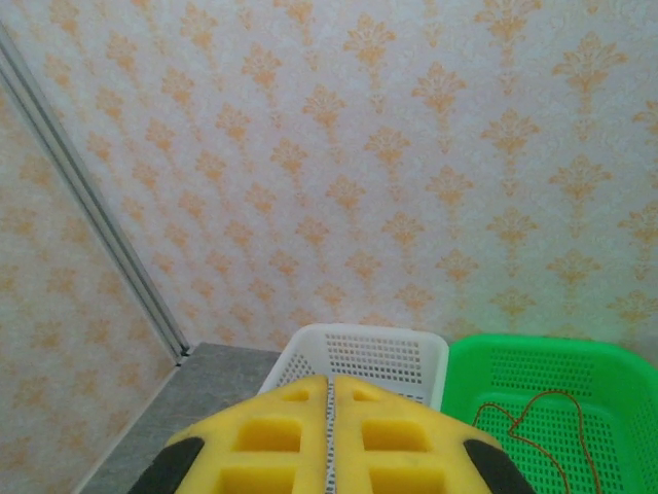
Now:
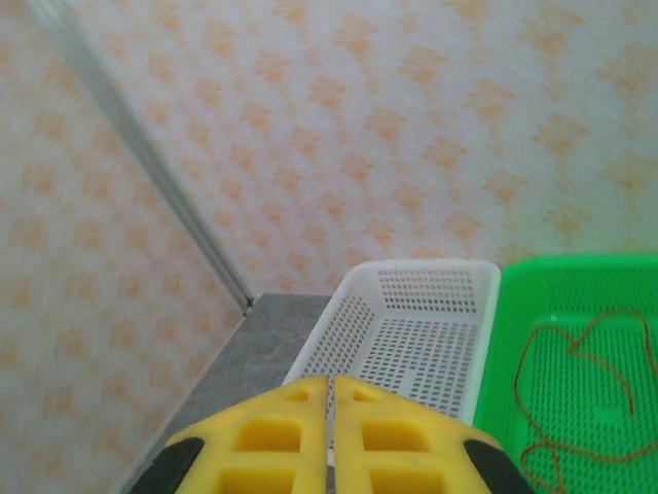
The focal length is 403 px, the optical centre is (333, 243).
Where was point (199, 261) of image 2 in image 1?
[132, 306]
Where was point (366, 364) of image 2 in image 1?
hidden
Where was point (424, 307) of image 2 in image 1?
[370, 373]
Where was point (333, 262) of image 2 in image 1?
[279, 319]
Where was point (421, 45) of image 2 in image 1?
[388, 127]
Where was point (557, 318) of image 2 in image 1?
[498, 395]
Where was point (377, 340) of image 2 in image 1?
hidden
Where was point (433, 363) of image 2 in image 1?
hidden
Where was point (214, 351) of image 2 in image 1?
[139, 405]
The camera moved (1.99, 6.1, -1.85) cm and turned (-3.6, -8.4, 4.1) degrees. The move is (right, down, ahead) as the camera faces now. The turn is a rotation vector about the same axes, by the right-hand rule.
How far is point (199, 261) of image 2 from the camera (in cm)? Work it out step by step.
Match in image 1: (132, 306)
Lens distortion: small
Without the rotation = (132, 306) rotated by (3.6, 8.4, -4.1) degrees = (206, 289)
Disparity in y = 289 − 261 = 28 px
Pixels from centre = 289 − 243 = 46 px
Depth = (focal length × move down − pixels from centre × move ahead) / disparity = (403 × 6.1 − 46 × (-1.85)) / 28 = (2458.3 − (-85.1)) / 28 = 2543.4 / 28 = 90.8 cm
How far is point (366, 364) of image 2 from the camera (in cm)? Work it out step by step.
Match in image 1: hidden, so can't triangulate
Estimated depth ≈ 67.4 cm
